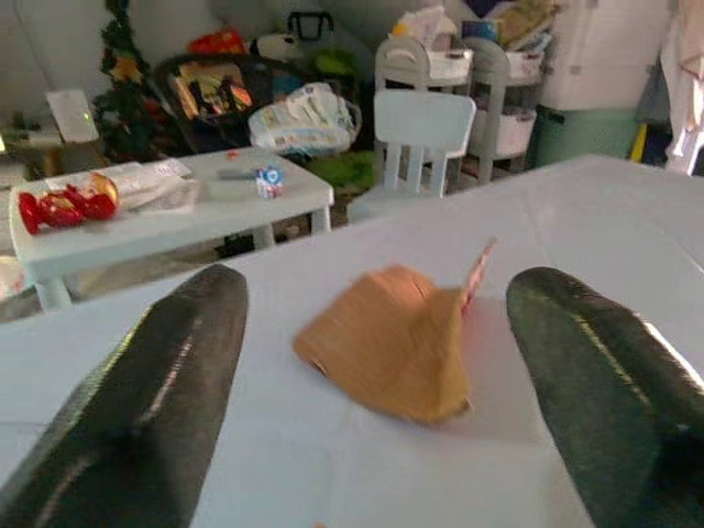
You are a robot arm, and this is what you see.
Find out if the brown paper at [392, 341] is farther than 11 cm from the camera yep
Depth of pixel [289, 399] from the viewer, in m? Somewhere near 0.202 m.
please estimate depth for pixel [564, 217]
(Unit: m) Estimated at 0.412 m.
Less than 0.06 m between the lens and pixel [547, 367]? nope
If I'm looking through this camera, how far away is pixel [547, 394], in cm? Pixel [547, 394] sits about 8.6 cm away.
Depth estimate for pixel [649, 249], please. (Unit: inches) 14.0 in.
